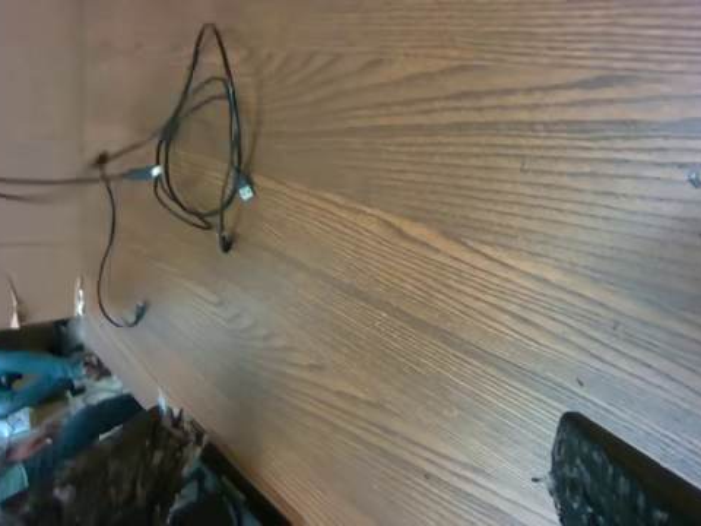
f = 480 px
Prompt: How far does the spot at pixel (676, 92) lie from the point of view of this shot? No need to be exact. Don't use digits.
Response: Ten inches.

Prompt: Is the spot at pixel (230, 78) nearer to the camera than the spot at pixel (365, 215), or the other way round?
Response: The spot at pixel (365, 215).

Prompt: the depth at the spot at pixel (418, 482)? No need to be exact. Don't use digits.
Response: Sixteen inches.

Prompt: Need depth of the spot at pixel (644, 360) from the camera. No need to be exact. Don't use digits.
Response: Eleven inches.

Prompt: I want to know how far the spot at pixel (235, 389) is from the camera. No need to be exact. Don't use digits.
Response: Twenty-three inches.

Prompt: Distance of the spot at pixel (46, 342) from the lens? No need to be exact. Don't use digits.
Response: One hundred thirteen inches.

